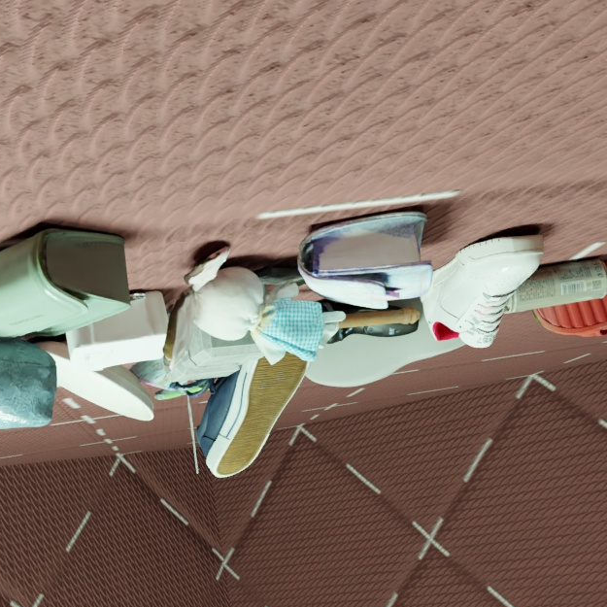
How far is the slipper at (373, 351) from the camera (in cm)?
122.6
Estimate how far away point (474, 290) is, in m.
0.999
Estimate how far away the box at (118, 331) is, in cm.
96.8
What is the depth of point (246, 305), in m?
0.850
